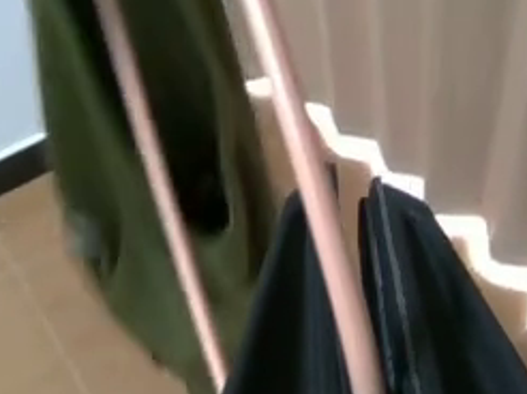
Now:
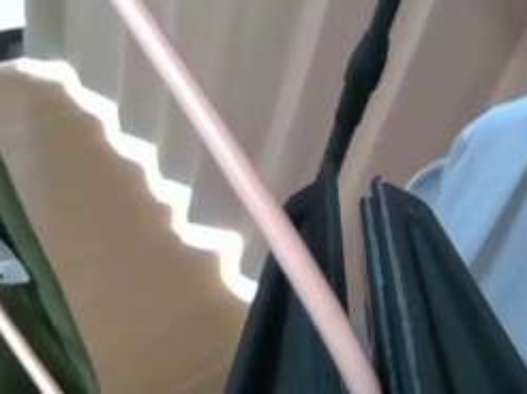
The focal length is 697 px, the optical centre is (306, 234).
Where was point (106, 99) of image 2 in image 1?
[318, 105]
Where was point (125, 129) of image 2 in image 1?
[342, 131]
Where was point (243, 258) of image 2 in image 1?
[491, 241]
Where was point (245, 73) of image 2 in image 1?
[466, 54]
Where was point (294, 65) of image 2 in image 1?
[522, 33]
